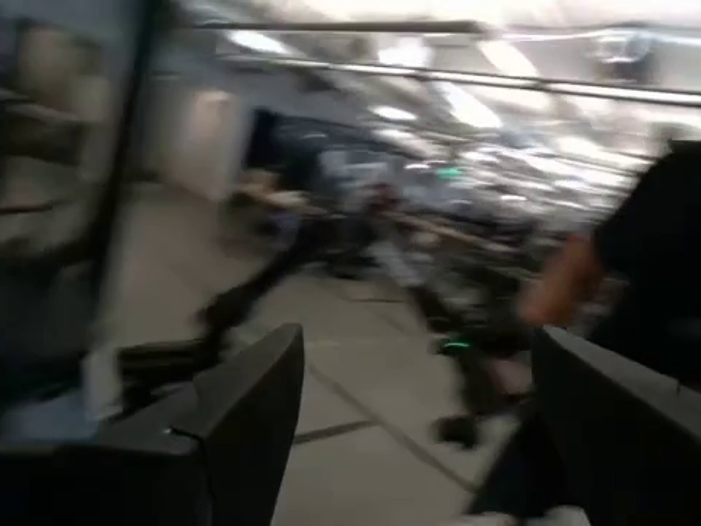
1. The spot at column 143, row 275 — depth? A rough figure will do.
3.9m
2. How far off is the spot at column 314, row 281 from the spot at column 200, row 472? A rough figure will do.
5.2m
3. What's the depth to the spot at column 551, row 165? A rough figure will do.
4.8m
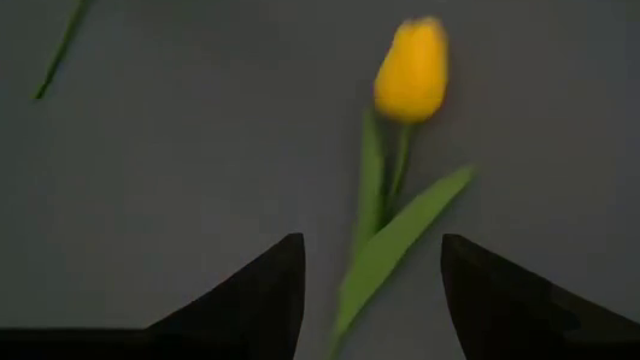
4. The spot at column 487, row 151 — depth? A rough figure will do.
0.2m
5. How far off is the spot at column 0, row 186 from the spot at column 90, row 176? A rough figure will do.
0.1m
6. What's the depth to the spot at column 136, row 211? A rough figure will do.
0.3m
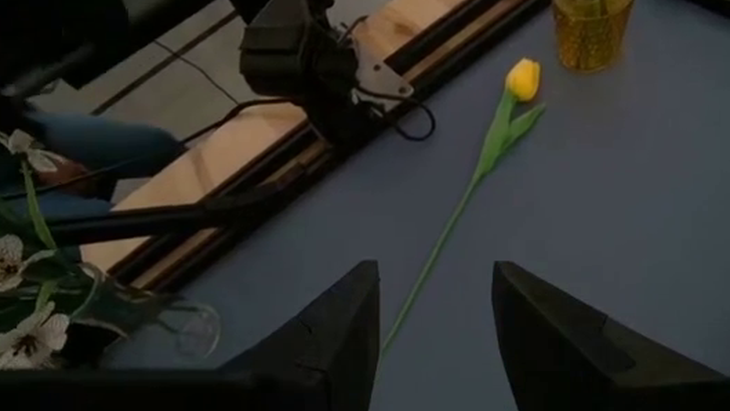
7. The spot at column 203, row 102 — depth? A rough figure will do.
2.0m
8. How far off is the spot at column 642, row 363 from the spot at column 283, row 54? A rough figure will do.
0.4m
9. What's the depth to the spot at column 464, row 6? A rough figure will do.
0.5m
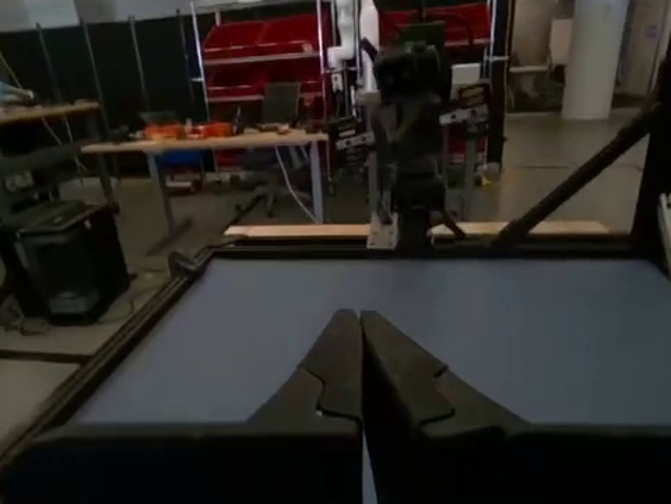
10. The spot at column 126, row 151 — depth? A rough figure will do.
2.9m
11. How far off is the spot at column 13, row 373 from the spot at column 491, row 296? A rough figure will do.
2.2m
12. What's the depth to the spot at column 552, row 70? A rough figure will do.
5.5m
